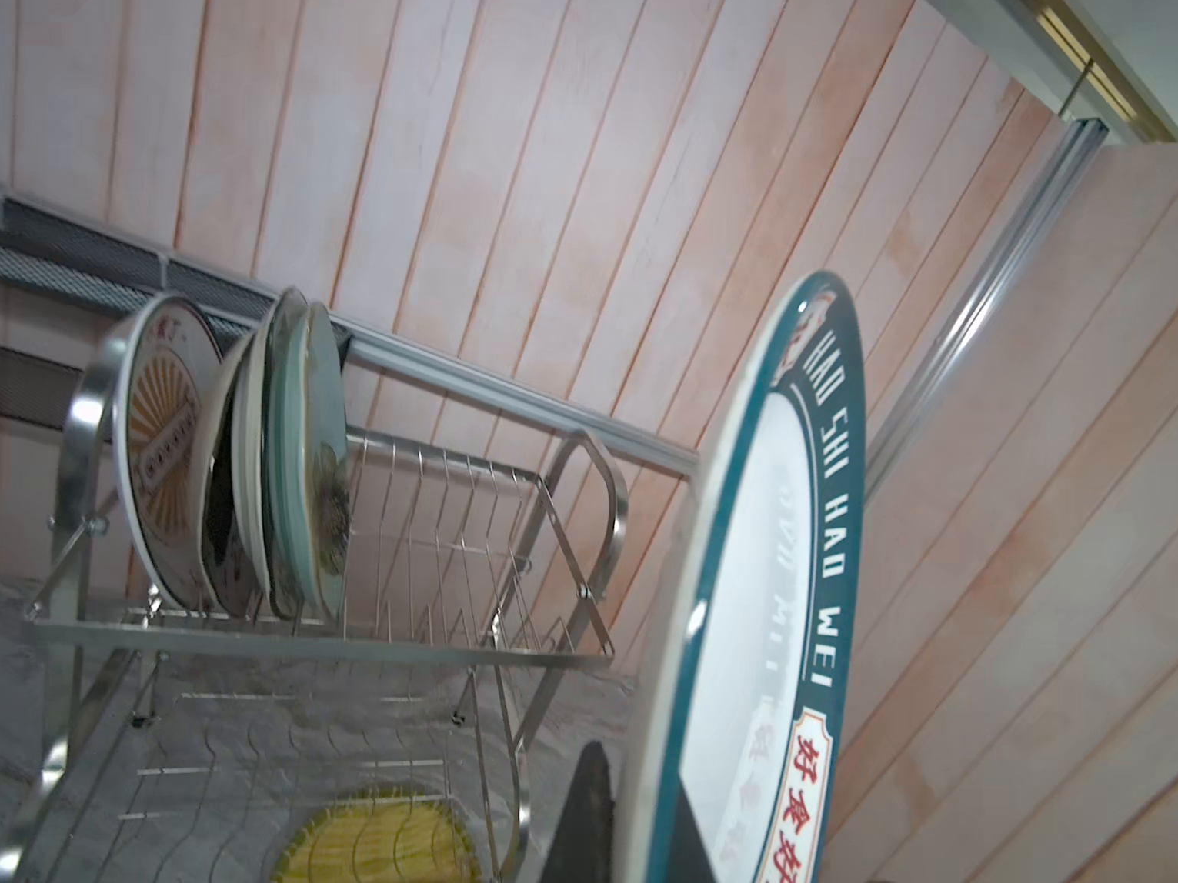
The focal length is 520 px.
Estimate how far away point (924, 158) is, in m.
0.669
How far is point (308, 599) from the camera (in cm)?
28.7
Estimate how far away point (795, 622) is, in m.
0.199
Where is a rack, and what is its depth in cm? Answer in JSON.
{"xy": [267, 719], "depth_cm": 56.0}
